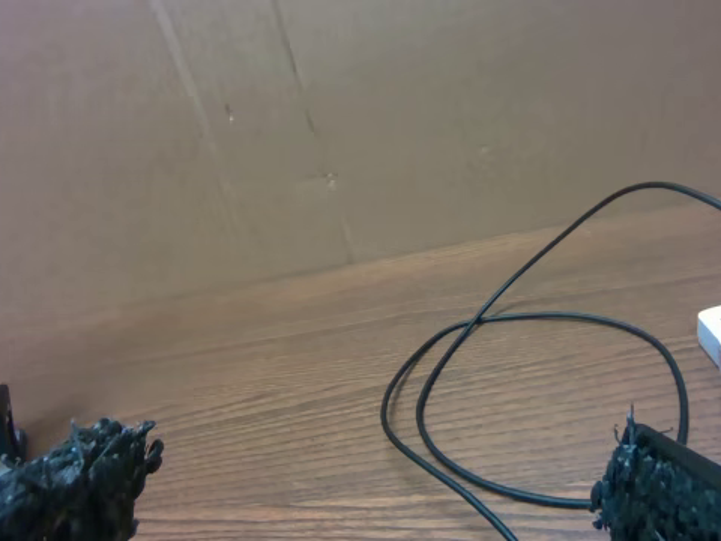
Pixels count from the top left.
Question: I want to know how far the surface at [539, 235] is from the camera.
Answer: 23 inches, roughly.

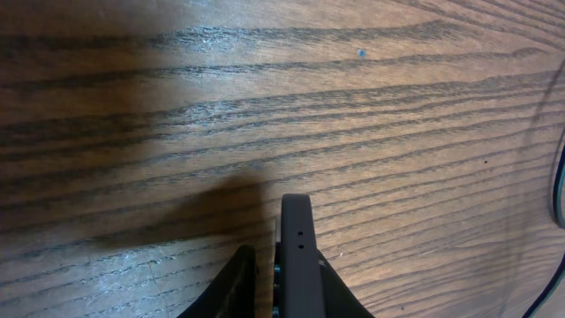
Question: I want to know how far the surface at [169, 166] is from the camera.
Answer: 3 inches, roughly.

